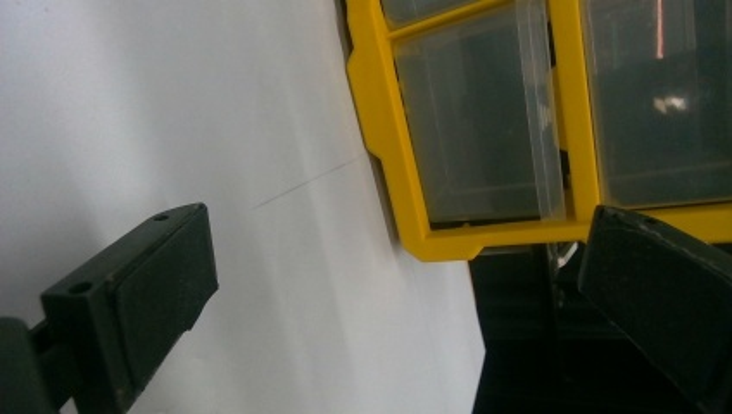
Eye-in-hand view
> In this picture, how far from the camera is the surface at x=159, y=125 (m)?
0.112 m
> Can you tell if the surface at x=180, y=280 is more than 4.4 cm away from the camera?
Yes
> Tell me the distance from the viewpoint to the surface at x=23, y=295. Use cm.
7.9 cm
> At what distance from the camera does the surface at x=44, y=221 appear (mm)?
84 mm
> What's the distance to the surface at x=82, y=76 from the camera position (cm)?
9.4 cm
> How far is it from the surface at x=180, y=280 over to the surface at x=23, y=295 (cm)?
3.7 cm
